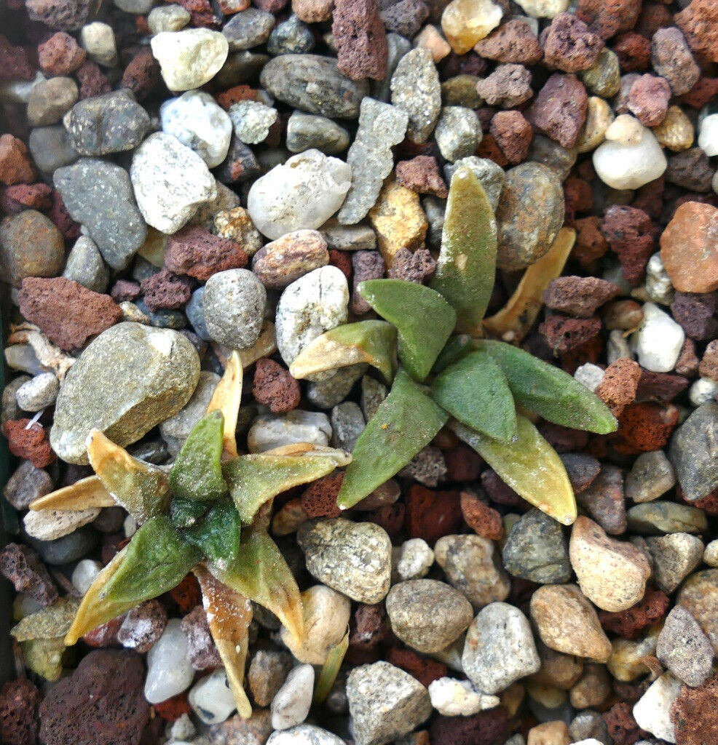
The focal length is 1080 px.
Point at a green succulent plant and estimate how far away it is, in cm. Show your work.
Pixel: (459, 367)
Edge pixels: (454, 177), (563, 522)
Size in pixels = √((563 - 454)² + (522 - 177)²) = 362 px
True size ≈ 4.2 cm
Distance from the camera = focal length × true size / size in pixels = 1080 × 4.2 / 362 = 12.5 cm
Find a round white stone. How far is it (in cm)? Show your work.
Pixel: (298, 193)
Edge pixels: (252, 219), (350, 166)
Size in pixels = √((350 - 252)² + (219 - 166)²) = 111 px
True size ≈ 1.3 cm
Distance from the camera = focal length × true size / size in pixels = 1080 × 1.3 / 111 = 12.6 cm
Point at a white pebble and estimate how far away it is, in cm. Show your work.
Pixel: (168, 664)
Edge pixels: (160, 703), (178, 618)
Size in pixels = √((178 - 160)² + (703 - 618)²) = 87 px
True size ≈ 1.0 cm
Distance from the camera = focal length × true size / size in pixels = 1080 × 1.0 / 87 = 12.4 cm
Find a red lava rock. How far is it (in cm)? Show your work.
Pixel: (66, 310)
Edge pixels: (19, 295), (113, 324)
Size in pixels = √((113 - 19)² + (324 - 295)²) = 98 px
True size ≈ 1.2 cm
Distance from the camera = focal length × true size / size in pixels = 1080 × 1.2 / 98 = 13.2 cm
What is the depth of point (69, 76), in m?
0.131
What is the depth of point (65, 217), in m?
0.132
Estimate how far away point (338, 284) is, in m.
0.126
